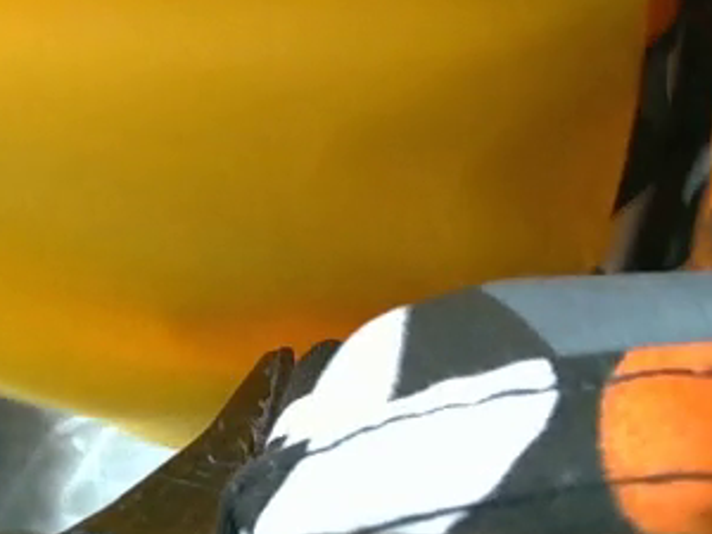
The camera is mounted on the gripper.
Prompt: Depth of pixel 27,518 from the viewer? Tell me briefly.
Response: 19.0 inches or so.

Prompt: Depth of pixel 55,492 from the viewer? Tell me briefly.
Response: 18.9 inches or so.

Prompt: Depth of pixel 134,509 from the viewer? Tell me briefly.
Response: 3.4 inches or so.

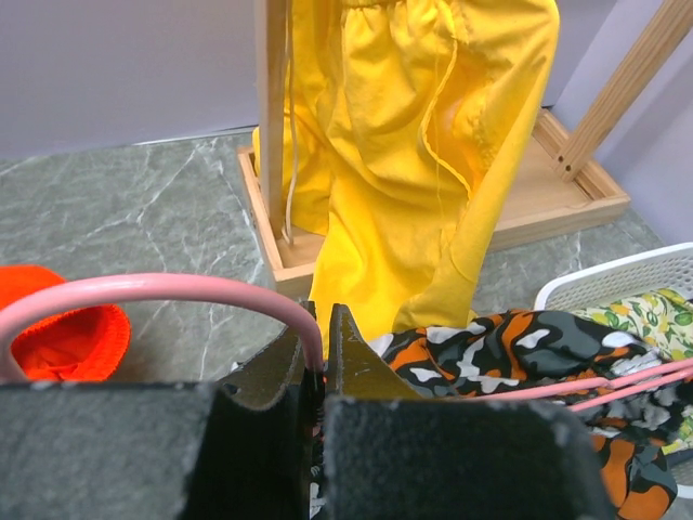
Prompt: Depth of pixel 560,73 from the viewer? Tell me briefly.
Response: 32.5 inches or so.

Prompt: Depth of pixel 86,317 from the viewer? Tell me briefly.
Response: 15.6 inches or so.

Prompt: Depth of pixel 376,265 from the viewer? Tell me briefly.
Response: 20.3 inches or so.

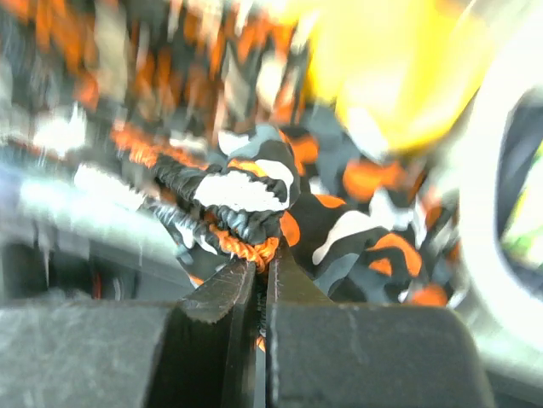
Prompt: Depth of the gathered waistband seen at 245,199 from the viewer? Tell me briefly.
Response: 4.6 inches or so.

Prompt: Depth of pixel 473,317 from the viewer? Tell me briefly.
Response: 11.4 inches or so.

Prompt: Depth of pixel 454,232 from the viewer? Tell me briefly.
Response: 11.8 inches or so.

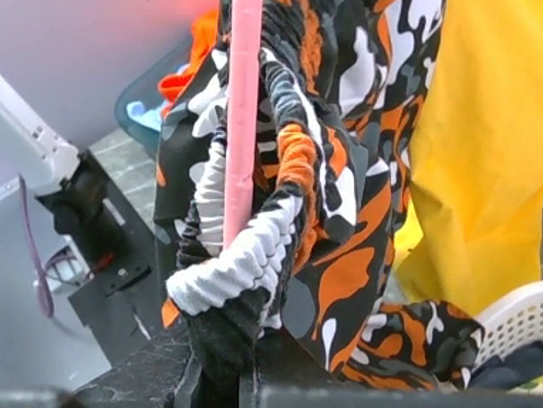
Prompt: Depth of the white basket seen at 528,323 from the viewer? Tell me briefly.
Response: 20.5 inches or so.

Prompt: Depth of pixel 3,219 from the viewer? Tell me briefly.
Response: 36.0 inches or so.

Prompt: Depth of pixel 147,118 from the viewer? Tell me briefly.
Response: 33.8 inches or so.

